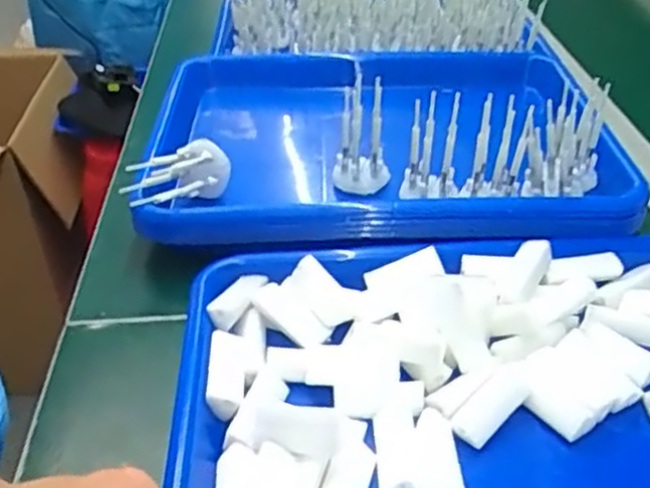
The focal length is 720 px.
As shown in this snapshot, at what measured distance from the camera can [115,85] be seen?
4.065ft

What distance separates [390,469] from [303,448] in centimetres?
4.4

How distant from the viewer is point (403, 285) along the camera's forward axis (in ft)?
1.304

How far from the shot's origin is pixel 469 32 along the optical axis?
0.718 meters

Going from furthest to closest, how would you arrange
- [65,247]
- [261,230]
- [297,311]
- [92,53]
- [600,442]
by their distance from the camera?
[92,53] > [65,247] > [261,230] > [297,311] > [600,442]

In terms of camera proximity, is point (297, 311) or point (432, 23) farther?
point (432, 23)

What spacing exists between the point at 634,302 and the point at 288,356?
19.7 cm

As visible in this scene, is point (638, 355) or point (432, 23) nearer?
point (638, 355)

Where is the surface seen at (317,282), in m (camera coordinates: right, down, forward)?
(-0.004, 0.022, 0.407)

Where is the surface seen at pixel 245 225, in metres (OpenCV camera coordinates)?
(-0.049, -0.011, 0.443)

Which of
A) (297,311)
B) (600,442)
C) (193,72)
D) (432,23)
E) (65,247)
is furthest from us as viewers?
(65,247)

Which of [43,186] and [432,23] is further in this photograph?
[43,186]

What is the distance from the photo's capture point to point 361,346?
36.3 cm

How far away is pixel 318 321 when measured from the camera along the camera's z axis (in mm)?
393

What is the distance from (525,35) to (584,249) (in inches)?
14.57

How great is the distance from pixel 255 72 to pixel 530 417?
0.398 meters

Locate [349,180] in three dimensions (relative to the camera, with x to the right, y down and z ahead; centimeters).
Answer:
(1.7, -4.3, 49.1)

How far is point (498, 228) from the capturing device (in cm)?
44.0

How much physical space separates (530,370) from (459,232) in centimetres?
11.1

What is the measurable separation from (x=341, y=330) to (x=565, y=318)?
12.7 cm

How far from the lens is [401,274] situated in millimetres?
405

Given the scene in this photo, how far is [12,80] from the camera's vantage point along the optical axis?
3.950 feet

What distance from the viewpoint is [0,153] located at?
1054 mm
